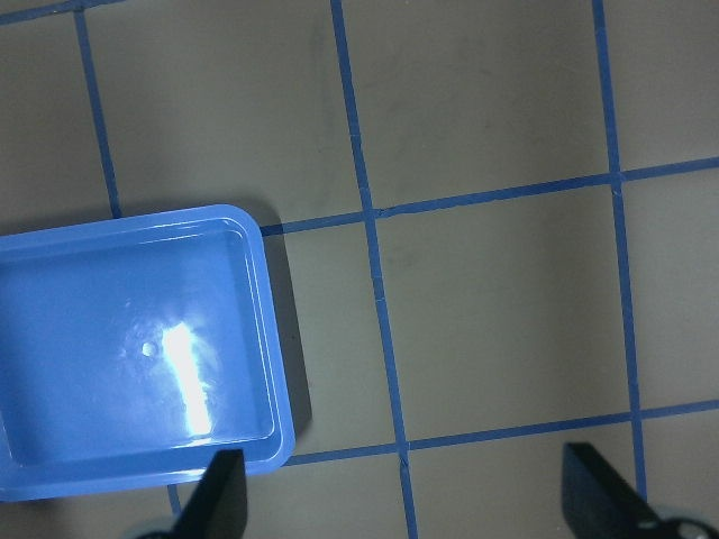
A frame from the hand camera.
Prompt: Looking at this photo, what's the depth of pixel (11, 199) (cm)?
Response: Maybe 51.1 centimetres.

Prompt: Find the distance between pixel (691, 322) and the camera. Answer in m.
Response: About 0.515 metres from the camera.

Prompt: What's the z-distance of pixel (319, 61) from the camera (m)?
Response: Maybe 0.488 metres.

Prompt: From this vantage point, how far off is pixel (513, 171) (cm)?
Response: Depth: 49.8 centimetres.

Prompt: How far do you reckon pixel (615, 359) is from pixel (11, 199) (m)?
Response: They're about 0.619 metres apart.

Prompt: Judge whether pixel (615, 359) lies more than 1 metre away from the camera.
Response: no

